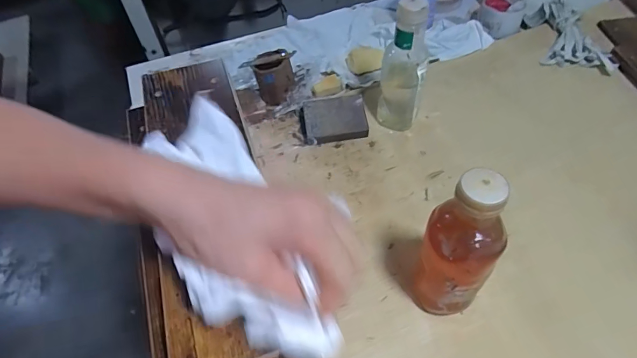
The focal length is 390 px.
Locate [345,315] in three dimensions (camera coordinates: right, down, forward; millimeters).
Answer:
(32, 160, 458)

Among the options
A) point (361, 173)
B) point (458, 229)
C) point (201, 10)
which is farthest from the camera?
point (201, 10)

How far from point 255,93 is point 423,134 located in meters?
0.32

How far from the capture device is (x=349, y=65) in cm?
76.7

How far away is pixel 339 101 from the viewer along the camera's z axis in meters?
0.63

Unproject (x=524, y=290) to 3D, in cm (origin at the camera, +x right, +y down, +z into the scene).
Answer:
(24.7, 13.3, 46.7)

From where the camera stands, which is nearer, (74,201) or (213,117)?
(74,201)

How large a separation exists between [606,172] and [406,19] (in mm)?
356

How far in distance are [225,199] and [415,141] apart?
1.490 ft

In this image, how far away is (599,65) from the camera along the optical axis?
2.271 feet

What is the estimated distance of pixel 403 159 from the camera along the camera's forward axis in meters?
0.60

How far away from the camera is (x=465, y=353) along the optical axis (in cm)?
42.9

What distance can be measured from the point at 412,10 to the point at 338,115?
188mm

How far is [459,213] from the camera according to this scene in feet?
1.14

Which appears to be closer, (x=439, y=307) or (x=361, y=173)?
(x=439, y=307)

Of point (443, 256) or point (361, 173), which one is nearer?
point (443, 256)

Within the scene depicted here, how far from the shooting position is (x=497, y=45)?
0.75 metres

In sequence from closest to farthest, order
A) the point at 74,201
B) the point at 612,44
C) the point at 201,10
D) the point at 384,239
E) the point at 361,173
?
1. the point at 74,201
2. the point at 384,239
3. the point at 361,173
4. the point at 612,44
5. the point at 201,10

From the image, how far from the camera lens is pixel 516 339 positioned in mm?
433

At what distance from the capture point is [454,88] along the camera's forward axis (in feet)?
2.24

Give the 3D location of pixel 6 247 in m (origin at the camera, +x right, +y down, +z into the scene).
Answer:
(-1.282, 0.282, 1.607)

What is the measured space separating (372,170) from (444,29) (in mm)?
375

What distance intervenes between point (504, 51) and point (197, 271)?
2.382 ft
